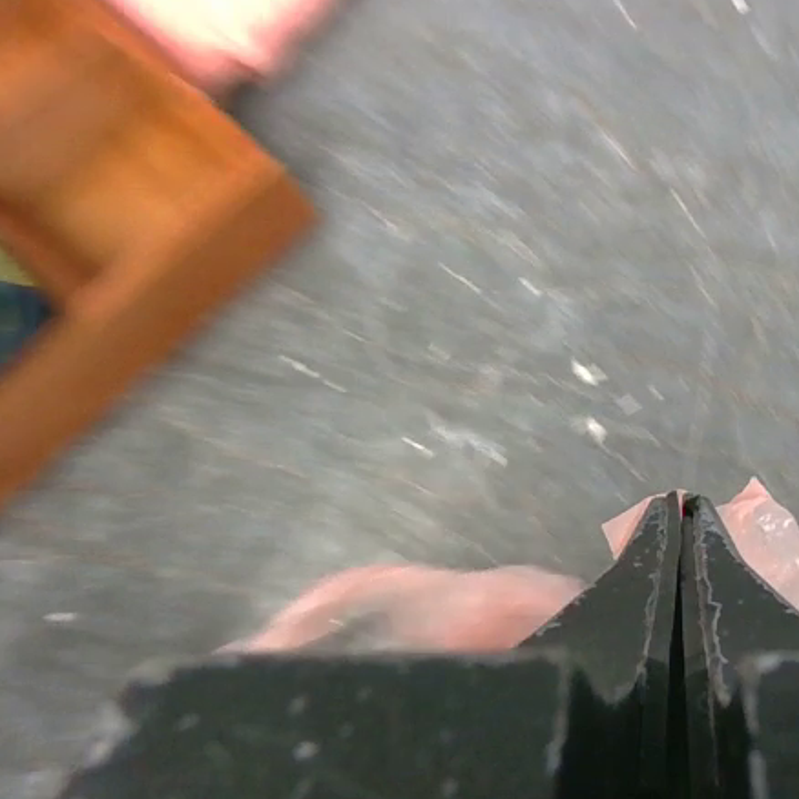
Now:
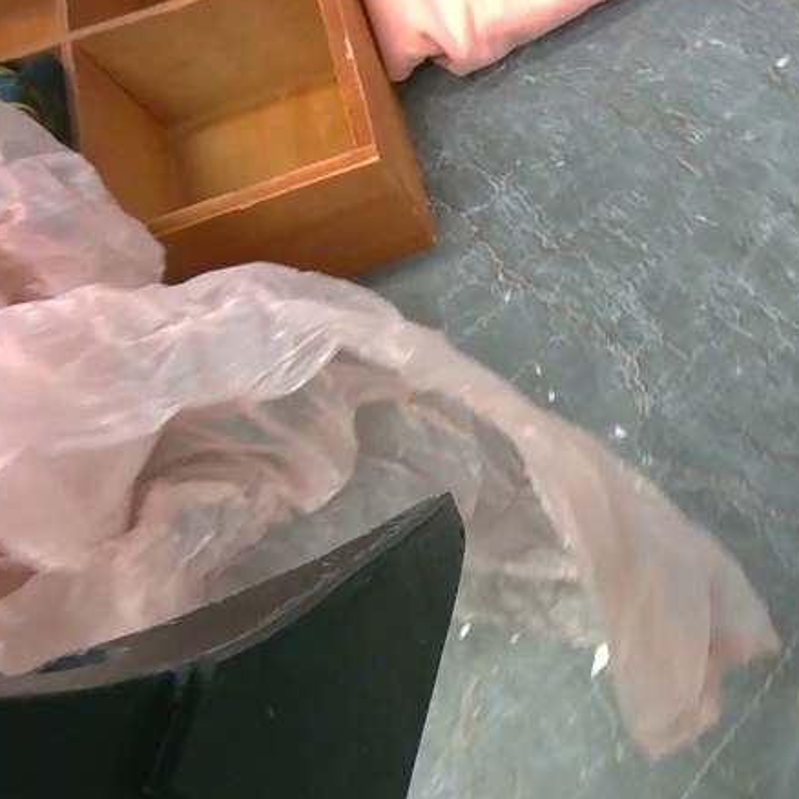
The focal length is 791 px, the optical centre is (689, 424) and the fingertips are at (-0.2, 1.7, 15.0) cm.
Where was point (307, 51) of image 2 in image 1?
[120, 96]
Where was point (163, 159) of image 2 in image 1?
[47, 244]
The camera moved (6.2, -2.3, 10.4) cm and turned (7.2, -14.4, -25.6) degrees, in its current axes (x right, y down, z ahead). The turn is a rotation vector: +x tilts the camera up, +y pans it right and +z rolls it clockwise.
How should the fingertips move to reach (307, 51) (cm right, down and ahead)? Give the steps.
Match in image 1: (120, 96)
Lens distortion: small
Without the rotation = (120, 96) rotated by (-7.2, 14.4, 25.6) degrees = (534, 94)
Shift in x = 534 - 307 = 227 px
Pixels from centre = 534 - 689 = -155 px
Depth = (focal length * move right - pixels from centre * move ahead) / shift = (791 * 6.2 - (-155) * 10.4) / 227 = (4904.2 - (-1612)) / 227 = 6516.2 / 227 = 28.7 cm
Right of the camera ≈ -14.0 cm
Down from the camera ≈ -13.7 cm
Offset = (right, down, depth) - fingertips = (-14.0, -13.7, 28.7) - (-0.2, 1.7, 15.0) = (-13.8, -15.4, 13.7) cm
Between the fingers? no
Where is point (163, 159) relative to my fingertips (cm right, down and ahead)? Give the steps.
Match in image 1: (47, 244)
Lens distortion: small
Without the rotation = (47, 244) rotated by (-7.2, 14.4, 25.6) degrees = (427, 184)
Shift in x = 427 - 163 = 264 px
Pixels from centre = 427 - 689 = -262 px
Depth = (focal length * move right - pixels from centre * move ahead) / shift = (791 * 6.2 - (-262) * 10.4) / 264 = (4904.2 - (-2724.8)) / 264 = 7629 / 264 = 28.9 cm
Right of the camera ≈ -19.5 cm
Down from the camera ≈ -9.8 cm
Offset = (right, down, depth) - fingertips = (-19.5, -9.8, 28.9) - (-0.2, 1.7, 15.0) = (-19.3, -11.5, 13.9) cm
Between the fingers? no
